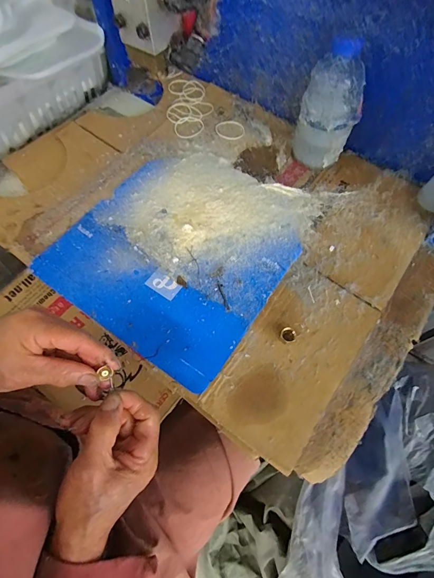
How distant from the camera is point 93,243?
46.0 cm

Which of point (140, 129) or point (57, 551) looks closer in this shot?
point (57, 551)

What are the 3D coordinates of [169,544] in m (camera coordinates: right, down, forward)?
(-0.056, 0.298, 0.367)

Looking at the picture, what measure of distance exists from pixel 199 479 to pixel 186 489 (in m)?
0.020

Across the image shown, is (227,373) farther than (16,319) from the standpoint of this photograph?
Yes

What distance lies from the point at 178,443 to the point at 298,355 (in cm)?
21.0

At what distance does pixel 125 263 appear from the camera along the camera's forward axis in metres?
0.448

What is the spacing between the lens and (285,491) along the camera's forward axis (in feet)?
2.269

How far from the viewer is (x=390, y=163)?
1.747 ft

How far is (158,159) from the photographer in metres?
0.534

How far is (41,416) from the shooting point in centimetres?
40.7

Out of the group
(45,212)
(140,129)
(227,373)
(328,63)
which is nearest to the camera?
(227,373)

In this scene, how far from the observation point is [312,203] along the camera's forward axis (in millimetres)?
501

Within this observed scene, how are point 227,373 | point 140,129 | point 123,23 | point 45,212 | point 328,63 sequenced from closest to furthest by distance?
point 123,23, point 227,373, point 328,63, point 45,212, point 140,129

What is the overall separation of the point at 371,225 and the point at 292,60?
0.300 m

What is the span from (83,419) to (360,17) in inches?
23.19

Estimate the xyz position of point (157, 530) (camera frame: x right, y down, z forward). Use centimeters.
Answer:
(-6.9, 28.2, 36.7)

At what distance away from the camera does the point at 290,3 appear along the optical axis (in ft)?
1.487

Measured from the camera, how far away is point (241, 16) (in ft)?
1.655

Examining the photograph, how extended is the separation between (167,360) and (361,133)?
48.6 centimetres

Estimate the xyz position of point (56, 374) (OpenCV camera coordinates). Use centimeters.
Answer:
(-13.8, 7.4, 27.1)

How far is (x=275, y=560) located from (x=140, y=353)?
1.997 feet

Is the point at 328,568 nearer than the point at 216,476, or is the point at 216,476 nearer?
the point at 216,476
